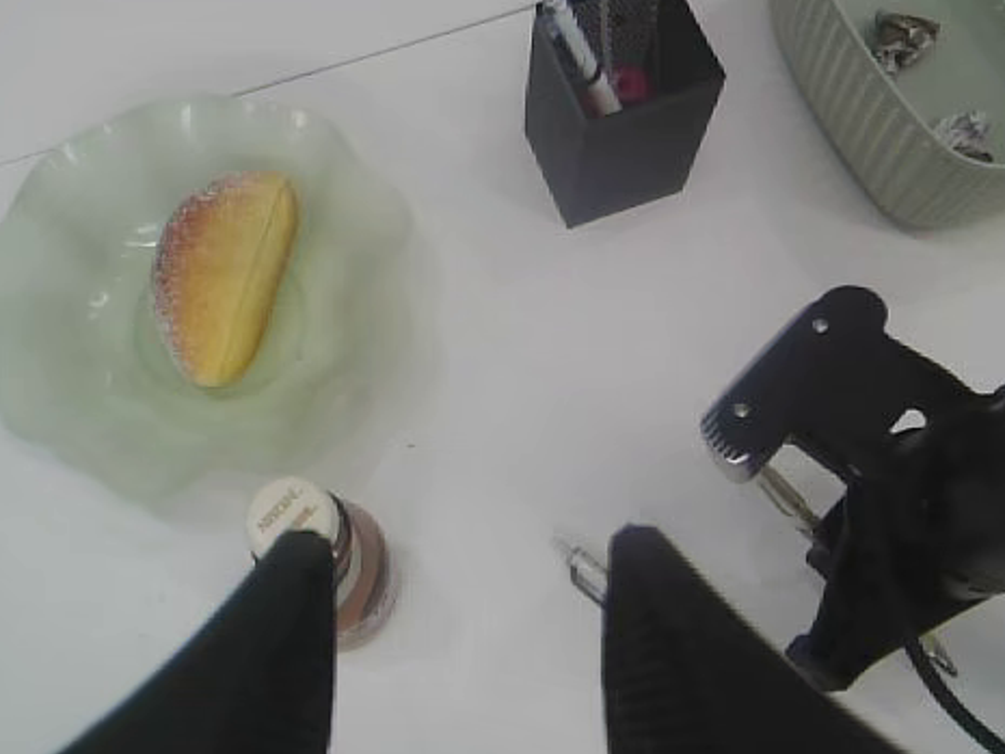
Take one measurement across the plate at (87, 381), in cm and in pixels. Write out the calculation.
True size ≈ 20.3 cm
Edge pixels: (157, 101), (233, 470)
Apparent size = √((233 − 157)² + (470 − 101)²) = 377 px
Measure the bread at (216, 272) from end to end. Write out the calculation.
True size ≈ 10.7 cm
Edge pixels: (183, 373), (249, 174)
Apparent size = √((249 − 183)² + (373 − 174)²) = 210 px
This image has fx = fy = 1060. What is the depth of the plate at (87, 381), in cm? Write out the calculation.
Distance = focal length × true size / apparent size = 1060 × 20.3 / 377 = 57.1 cm
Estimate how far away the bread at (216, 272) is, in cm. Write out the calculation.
Distance = focal length × true size / apparent size = 1060 × 10.7 / 210 = 54.0 cm
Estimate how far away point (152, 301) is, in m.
0.529
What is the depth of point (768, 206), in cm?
59.9
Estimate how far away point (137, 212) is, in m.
0.582
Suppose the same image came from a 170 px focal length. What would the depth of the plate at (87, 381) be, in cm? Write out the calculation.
Distance = focal length × true size / apparent size = 170 × 20.3 / 377 = 9.2 cm
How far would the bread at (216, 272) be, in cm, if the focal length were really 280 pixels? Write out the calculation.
Distance = focal length × true size / apparent size = 280 × 10.7 / 210 = 14.3 cm
